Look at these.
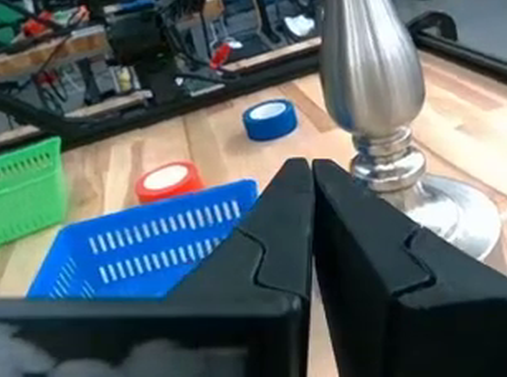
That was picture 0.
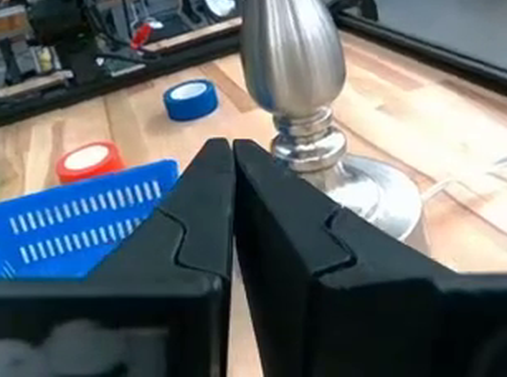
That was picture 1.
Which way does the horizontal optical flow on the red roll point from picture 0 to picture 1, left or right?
left
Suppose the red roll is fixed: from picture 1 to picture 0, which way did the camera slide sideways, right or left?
left
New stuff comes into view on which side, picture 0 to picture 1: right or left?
right
